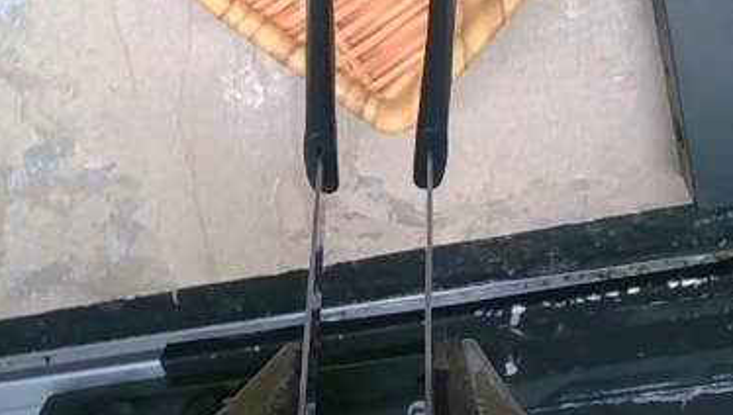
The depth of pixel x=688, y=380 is 386 millimetres.
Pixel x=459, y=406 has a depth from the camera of 112 millimetres.
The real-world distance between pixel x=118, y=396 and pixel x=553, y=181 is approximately 234 millimetres.
